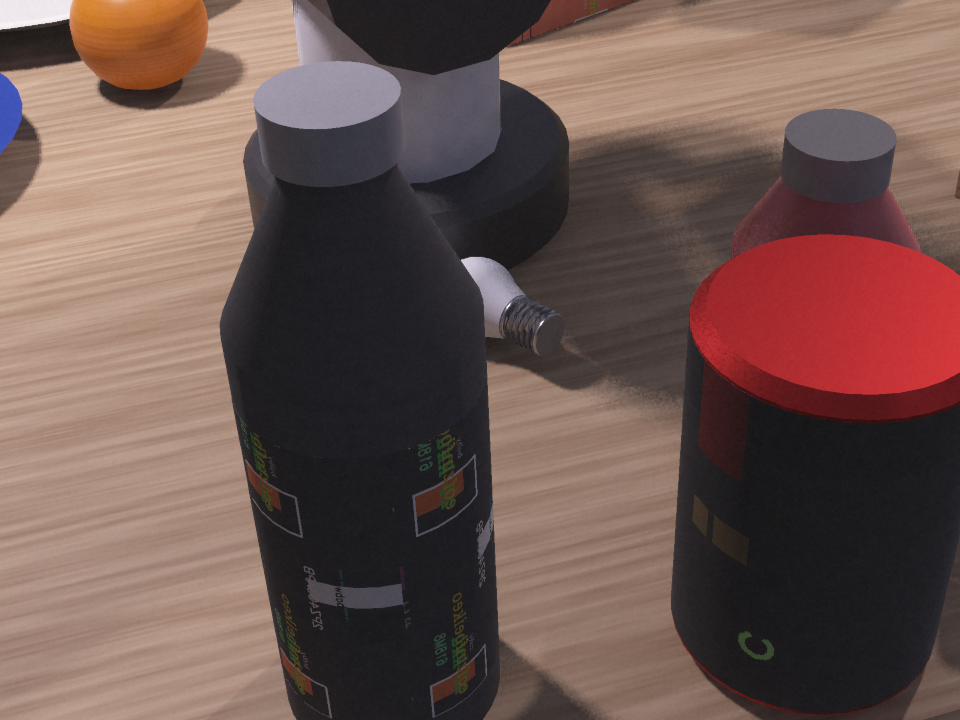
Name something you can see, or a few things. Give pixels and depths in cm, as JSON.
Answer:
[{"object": "can", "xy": [818, 471], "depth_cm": 32.3}, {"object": "bulb", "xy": [514, 309], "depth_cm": 49.6}]

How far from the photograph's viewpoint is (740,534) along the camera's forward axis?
0.347 metres

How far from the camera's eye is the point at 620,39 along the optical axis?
717 mm

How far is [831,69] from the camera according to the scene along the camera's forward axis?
68.1 cm

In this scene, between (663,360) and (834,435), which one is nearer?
(834,435)

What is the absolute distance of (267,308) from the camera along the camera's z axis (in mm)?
297

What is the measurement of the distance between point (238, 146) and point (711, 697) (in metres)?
0.364

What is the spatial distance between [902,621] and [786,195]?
12.0cm

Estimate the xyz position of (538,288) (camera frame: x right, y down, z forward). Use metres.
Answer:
(0.023, -0.028, 0.543)

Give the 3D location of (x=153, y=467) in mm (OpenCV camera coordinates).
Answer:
(-109, 36, 469)

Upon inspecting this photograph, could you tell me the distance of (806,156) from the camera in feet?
1.248

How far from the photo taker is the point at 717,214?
0.581 m

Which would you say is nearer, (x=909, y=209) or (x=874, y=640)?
(x=874, y=640)

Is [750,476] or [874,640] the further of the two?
[874,640]

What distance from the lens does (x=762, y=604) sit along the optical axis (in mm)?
355

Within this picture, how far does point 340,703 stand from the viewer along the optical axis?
359mm

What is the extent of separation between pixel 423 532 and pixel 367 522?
14 mm

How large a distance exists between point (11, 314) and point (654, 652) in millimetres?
290
